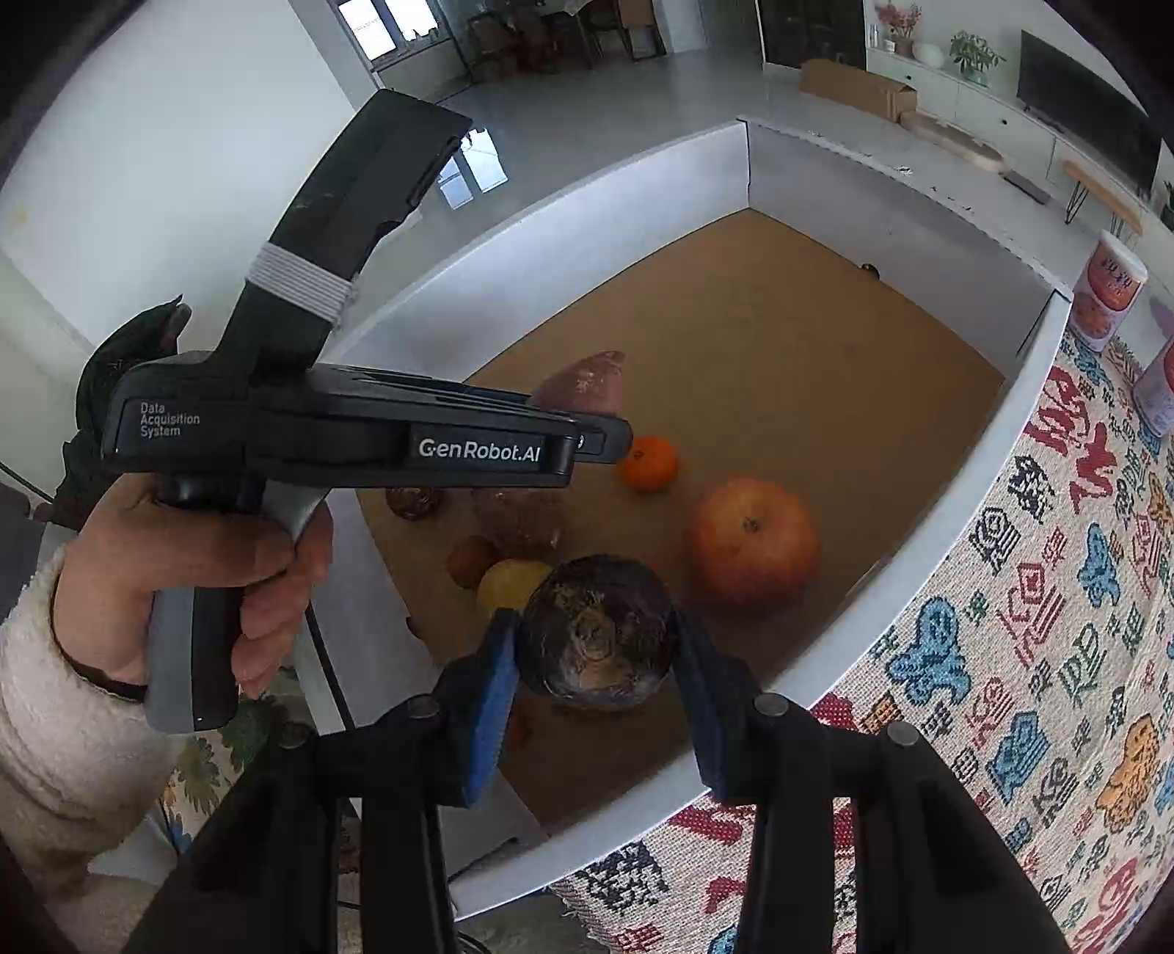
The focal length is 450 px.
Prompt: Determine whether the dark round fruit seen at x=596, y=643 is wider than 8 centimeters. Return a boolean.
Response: False

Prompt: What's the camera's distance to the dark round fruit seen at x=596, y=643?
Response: Around 10.0 centimeters

